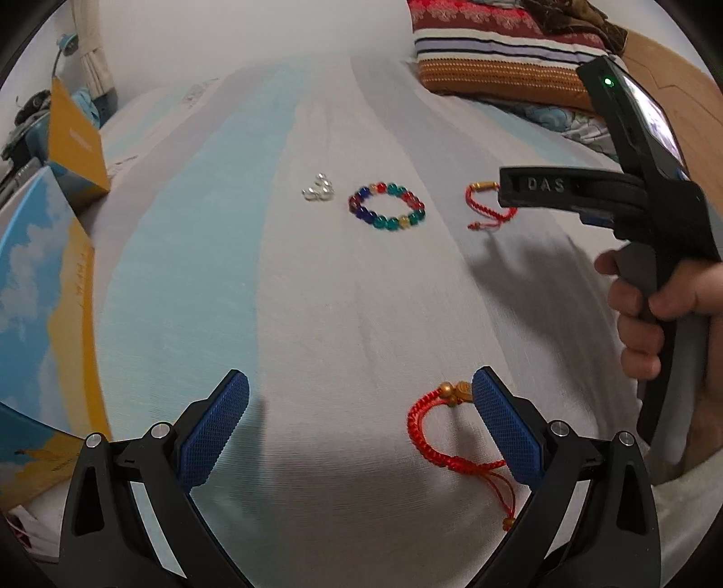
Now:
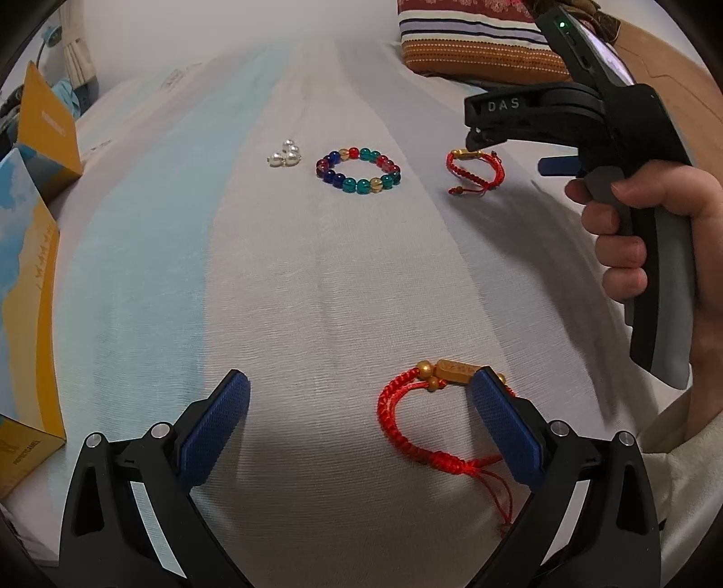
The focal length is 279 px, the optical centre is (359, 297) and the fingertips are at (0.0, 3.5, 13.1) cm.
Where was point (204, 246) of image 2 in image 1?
[250, 278]
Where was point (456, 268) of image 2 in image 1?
[474, 301]
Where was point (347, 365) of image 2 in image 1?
[383, 386]
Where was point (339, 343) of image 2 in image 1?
[377, 368]
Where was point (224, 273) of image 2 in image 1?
[272, 305]
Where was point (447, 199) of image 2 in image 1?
[466, 235]
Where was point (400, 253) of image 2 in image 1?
[426, 288]
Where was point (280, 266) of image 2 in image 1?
[323, 299]
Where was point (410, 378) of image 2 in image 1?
[434, 397]
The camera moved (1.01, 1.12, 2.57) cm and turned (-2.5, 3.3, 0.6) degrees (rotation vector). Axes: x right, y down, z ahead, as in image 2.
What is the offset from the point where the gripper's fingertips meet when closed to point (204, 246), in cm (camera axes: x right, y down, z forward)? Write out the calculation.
Same point in image 1: (250, 278)
Lens distortion: too large to triangulate
Estimated depth ≈ 14.8 cm
Right of the camera ≈ -9.4 cm
Down from the camera ≈ -3.1 cm
Offset = (right, down, depth) - fingertips = (-9.4, -3.1, 14.8) - (0.0, 3.5, 13.1) = (-9.4, -6.6, 1.7) cm
Would the fingertips close on that exact spot? no
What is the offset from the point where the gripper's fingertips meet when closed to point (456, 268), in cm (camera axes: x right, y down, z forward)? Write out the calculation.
Same point in image 1: (474, 301)
Lens distortion: too large to triangulate
Estimated depth ≈ 15.4 cm
Right of the camera ≈ 5.6 cm
Down from the camera ≈ -1.7 cm
Offset = (right, down, depth) - fingertips = (5.6, -1.7, 15.4) - (0.0, 3.5, 13.1) = (5.6, -5.2, 2.3) cm
Would the fingertips close on that exact spot? no
